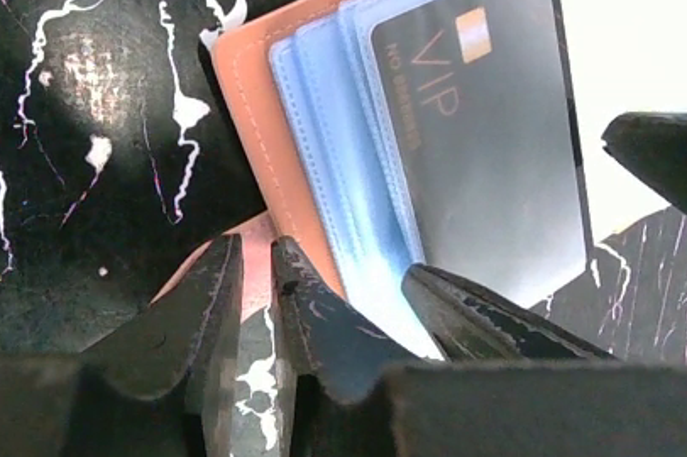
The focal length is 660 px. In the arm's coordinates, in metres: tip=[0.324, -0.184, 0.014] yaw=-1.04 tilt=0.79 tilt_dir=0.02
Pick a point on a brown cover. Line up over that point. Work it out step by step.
Brown cover: at (242, 63)
Going straight down, the gripper lands at: (241, 244)
Error right in the picture ≈ -0.003 m
Error up in the picture ≈ 0.041 m
Picture right, in the arm's axes = (cos(yaw), sin(yaw)) = (cos(-1.04), sin(-1.04)) = (0.506, -0.862)
Picture up, in the arm's axes = (-sin(yaw), cos(yaw)) = (0.862, 0.506)
Move = error right × picture right + error up × picture up = -0.003 × (0.506, -0.862) + 0.041 × (0.862, 0.506) = (0.034, 0.023) m
New position = tip + move = (0.324, -0.184) + (0.034, 0.023) = (0.358, -0.161) m
Length of the move = √(0.034² + 0.023²) = 0.041 m
Lined up already (within 0.02 m)? 0.041 ≥ 0.02, so no
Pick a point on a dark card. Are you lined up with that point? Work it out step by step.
Dark card: at (471, 63)
Going straight down, the gripper lands at: (241, 244)
Error right in the picture ≈ 0.050 m
Error up in the picture ≈ 0.041 m
Picture right, in the arm's axes = (cos(yaw), sin(yaw)) = (cos(-1.04), sin(-1.04)) = (0.506, -0.862)
Picture up, in the arm's axes = (-sin(yaw), cos(yaw)) = (0.862, 0.506)
Move = error right × picture right + error up × picture up = 0.050 × (0.506, -0.862) + 0.041 × (0.862, 0.506) = (0.061, -0.022) m
New position = tip + move = (0.324, -0.184) + (0.061, -0.022) = (0.385, -0.206) m
Length of the move = √(0.061² + (-0.022)²) = 0.065 m
Lined up (within 0.02 m)? 0.065 ≥ 0.02, so no
